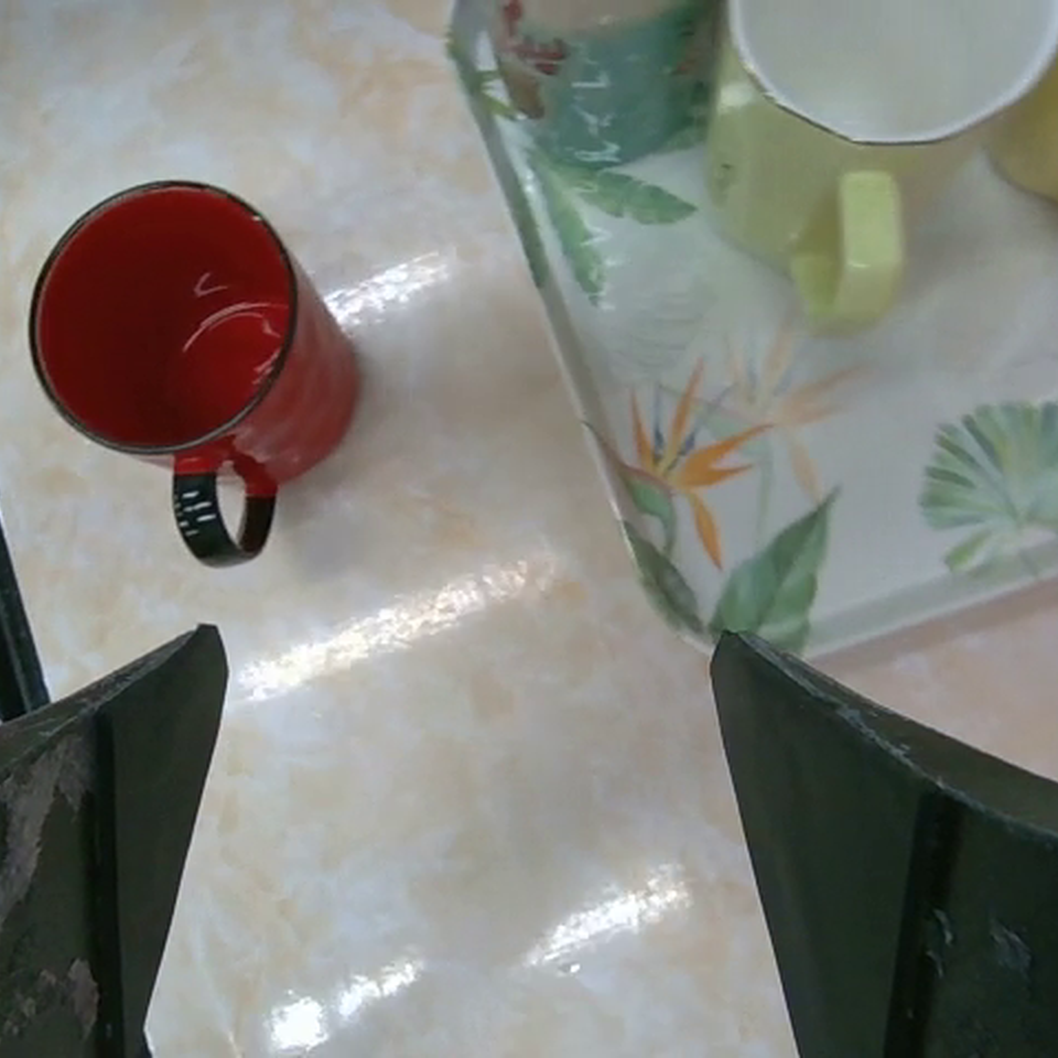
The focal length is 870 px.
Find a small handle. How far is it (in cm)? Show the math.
Pixel: (847, 265)
Edges: (848, 173), (848, 329)
Apparent size = 329 - 173 = 156 px
Real size: about 4.1 cm
Depth = focal length * real size / apparent size = 870 * 4.1 / 156 = 22.9 cm
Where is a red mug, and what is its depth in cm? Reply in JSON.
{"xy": [190, 351], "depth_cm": 34.6}
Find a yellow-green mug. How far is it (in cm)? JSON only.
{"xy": [851, 104], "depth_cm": 22.2}
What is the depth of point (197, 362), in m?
0.35
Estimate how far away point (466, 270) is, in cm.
34.8
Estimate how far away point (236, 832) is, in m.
0.33
